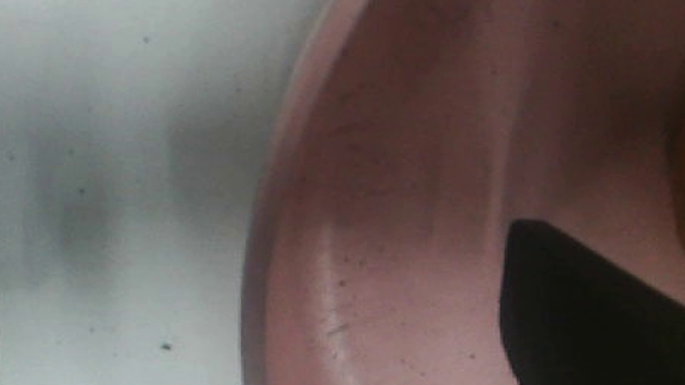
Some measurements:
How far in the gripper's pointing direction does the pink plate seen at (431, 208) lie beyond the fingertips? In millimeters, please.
13 millimetres

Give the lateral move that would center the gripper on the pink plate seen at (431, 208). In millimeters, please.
34 millimetres to the right

